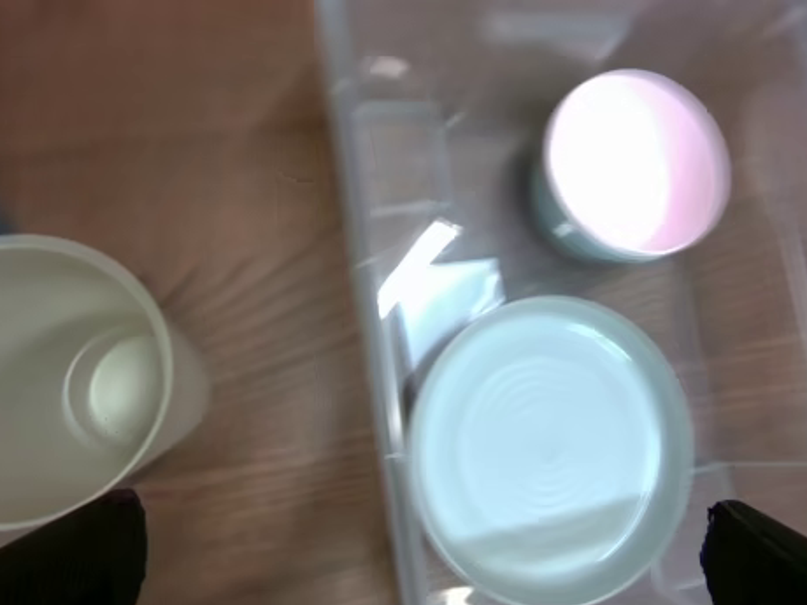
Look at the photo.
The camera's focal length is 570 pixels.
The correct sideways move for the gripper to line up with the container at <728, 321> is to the right.
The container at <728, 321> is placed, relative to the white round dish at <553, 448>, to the right in this shot.
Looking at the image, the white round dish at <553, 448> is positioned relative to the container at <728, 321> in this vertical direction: down.
